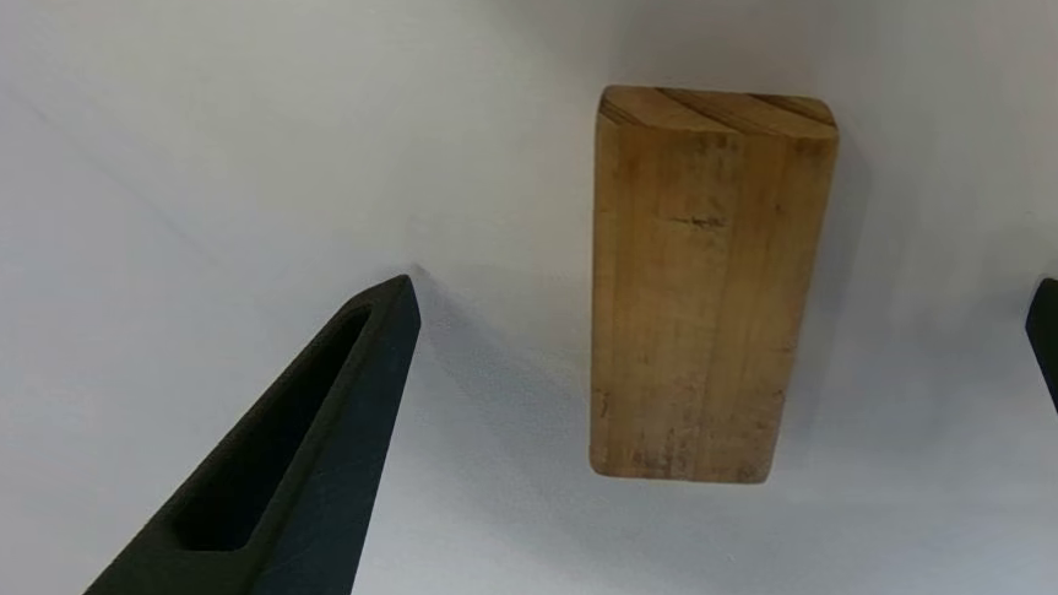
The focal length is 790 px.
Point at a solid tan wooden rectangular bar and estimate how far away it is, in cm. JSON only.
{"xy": [714, 157], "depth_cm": 10.0}
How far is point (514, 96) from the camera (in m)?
0.113
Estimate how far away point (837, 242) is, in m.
0.125
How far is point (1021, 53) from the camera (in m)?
0.109
